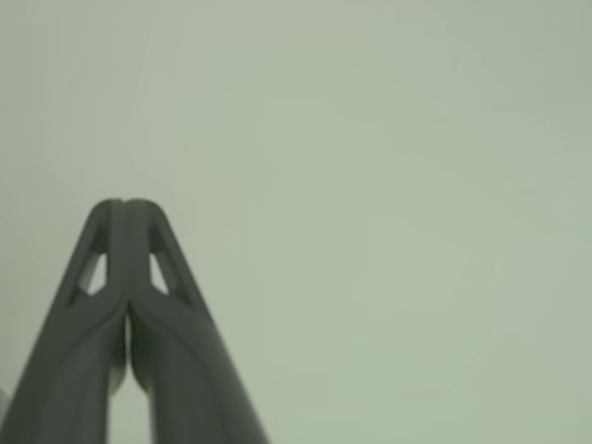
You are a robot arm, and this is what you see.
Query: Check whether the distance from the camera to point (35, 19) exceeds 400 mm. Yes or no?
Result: Yes.
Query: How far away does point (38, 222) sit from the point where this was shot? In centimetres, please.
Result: 84.4 cm.
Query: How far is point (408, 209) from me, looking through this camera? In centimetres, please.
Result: 94.9 cm.
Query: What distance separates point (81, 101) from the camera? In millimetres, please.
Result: 742 mm.
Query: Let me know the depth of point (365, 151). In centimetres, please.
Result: 87.5 cm.
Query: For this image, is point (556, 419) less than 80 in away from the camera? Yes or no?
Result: Yes.
